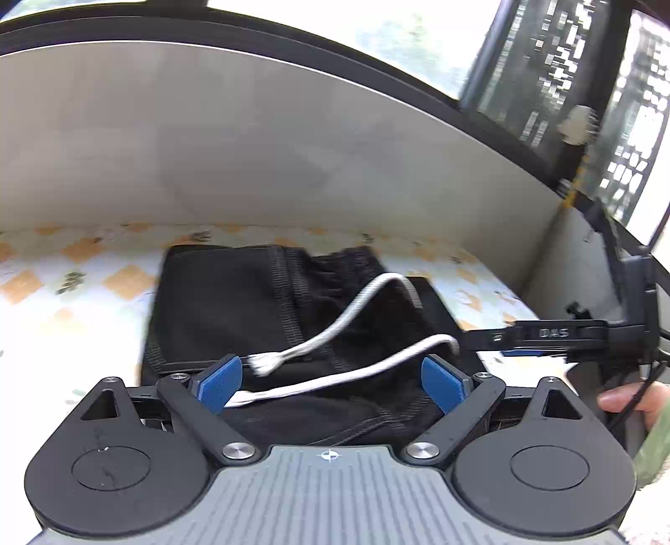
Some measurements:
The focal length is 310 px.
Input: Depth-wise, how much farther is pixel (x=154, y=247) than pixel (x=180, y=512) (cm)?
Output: 32.6
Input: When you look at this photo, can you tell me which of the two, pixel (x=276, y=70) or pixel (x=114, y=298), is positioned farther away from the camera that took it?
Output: pixel (x=276, y=70)
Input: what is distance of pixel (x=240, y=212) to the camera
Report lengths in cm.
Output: 44.8
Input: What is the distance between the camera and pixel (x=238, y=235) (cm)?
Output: 44.0
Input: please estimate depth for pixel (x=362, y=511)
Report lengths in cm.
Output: 4.1
